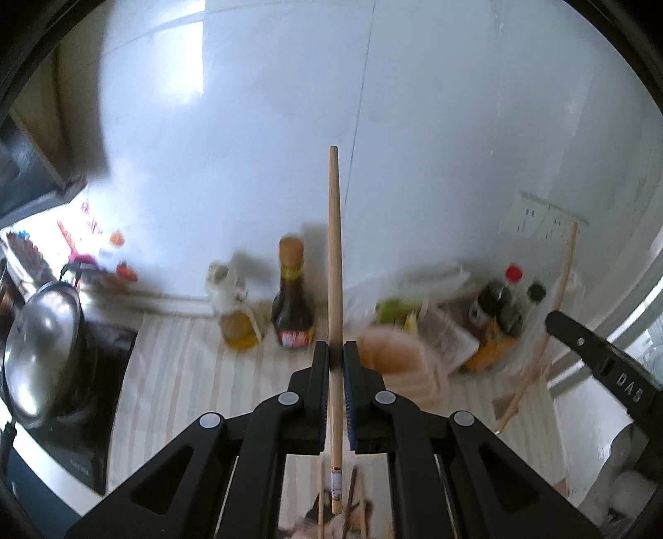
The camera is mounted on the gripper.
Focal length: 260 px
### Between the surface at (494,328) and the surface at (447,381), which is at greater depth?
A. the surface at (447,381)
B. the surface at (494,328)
B.

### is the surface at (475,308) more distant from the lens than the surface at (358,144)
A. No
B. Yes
B.

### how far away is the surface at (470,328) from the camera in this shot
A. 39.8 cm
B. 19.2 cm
A.

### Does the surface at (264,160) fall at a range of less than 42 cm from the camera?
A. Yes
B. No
A.

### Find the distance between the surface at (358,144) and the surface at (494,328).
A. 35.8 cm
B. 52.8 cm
A.

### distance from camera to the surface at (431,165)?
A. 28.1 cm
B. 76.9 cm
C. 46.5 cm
A.

